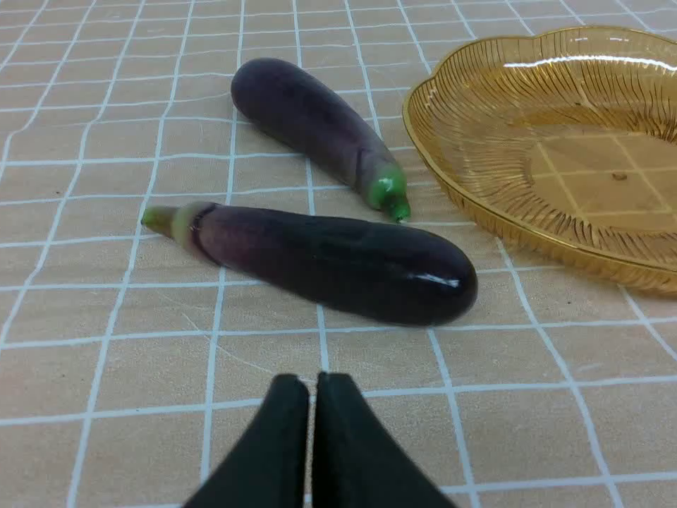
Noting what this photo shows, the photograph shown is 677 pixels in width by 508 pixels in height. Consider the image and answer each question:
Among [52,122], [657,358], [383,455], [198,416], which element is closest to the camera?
[383,455]

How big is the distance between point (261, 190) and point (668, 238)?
210mm

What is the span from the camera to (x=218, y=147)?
388 mm

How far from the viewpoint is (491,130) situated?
1.317ft

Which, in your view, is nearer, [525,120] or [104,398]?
[104,398]

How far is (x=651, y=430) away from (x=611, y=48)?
0.271 meters

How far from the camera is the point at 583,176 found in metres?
0.371

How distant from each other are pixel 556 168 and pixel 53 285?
0.278 metres

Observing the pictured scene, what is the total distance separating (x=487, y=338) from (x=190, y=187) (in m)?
0.183

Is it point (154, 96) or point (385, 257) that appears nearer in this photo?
point (385, 257)

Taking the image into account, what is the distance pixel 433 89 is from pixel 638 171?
0.408 ft

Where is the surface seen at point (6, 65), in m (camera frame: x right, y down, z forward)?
(-0.250, -0.142, 0.468)

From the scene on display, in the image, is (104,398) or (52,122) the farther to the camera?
(52,122)

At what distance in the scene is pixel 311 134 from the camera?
359mm

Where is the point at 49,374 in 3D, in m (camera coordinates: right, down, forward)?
(-0.118, 0.049, 0.254)

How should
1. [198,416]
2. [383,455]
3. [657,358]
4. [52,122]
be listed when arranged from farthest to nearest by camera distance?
[52,122] → [657,358] → [198,416] → [383,455]

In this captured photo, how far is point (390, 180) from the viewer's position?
1.073 feet

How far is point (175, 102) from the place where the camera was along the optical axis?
0.429 m

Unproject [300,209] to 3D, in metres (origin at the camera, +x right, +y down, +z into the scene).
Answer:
(-0.021, -0.024, 0.342)

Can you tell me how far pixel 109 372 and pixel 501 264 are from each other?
0.185 m

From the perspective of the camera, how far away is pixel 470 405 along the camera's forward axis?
24.8cm

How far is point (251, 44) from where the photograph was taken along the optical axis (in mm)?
501

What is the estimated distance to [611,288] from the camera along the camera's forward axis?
0.980ft
